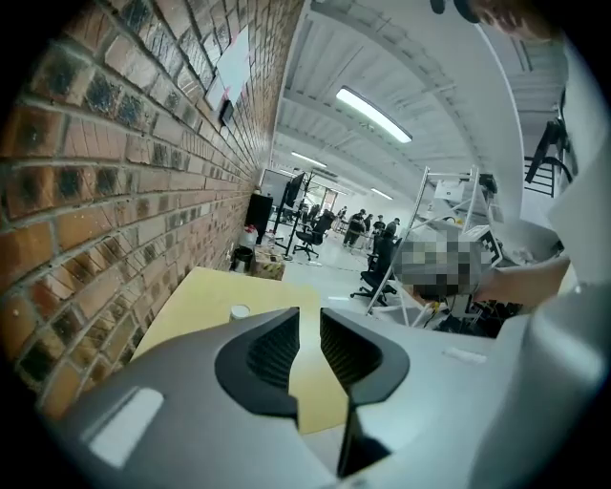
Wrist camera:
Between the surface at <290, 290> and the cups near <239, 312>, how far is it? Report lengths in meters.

0.337

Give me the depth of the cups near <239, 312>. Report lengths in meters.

0.345

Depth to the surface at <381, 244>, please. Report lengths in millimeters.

2629

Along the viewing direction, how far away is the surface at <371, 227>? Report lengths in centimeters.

423.4

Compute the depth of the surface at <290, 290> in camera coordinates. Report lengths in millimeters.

662

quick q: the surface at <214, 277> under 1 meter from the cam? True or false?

True

